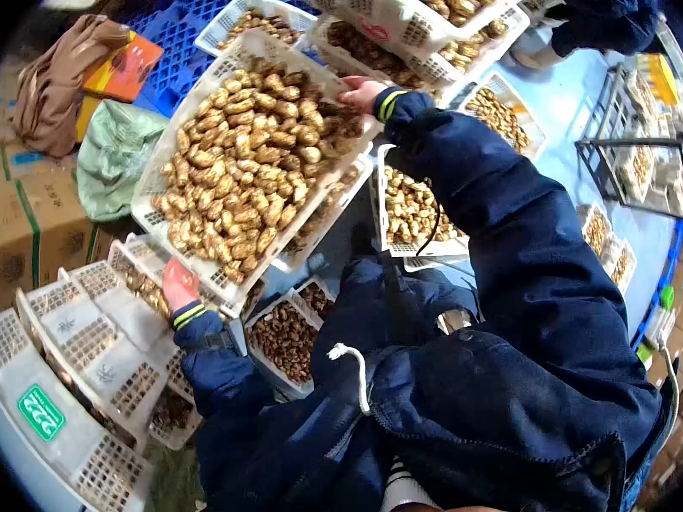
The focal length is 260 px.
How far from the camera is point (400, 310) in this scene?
0.47 meters

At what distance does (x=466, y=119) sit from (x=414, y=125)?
0.07 metres

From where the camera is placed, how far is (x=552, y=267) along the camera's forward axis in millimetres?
184

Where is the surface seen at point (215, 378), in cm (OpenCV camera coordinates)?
(-19.4, 18.8, 33.9)

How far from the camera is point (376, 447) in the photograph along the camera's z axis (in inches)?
6.05

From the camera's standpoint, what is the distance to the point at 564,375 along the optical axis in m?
0.12

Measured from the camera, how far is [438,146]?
11.10 inches

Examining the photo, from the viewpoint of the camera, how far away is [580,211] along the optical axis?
1155 mm

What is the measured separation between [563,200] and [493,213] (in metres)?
0.09

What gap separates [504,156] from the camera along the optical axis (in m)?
0.23

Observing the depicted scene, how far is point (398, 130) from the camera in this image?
1.078 ft

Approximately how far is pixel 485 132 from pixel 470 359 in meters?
0.24

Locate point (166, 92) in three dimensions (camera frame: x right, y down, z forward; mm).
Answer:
(-955, -879, 975)

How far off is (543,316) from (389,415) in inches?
5.96

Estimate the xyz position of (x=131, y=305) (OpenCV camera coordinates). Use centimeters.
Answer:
(-49.4, 11.5, 46.3)

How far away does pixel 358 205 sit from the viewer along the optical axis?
125.8 cm
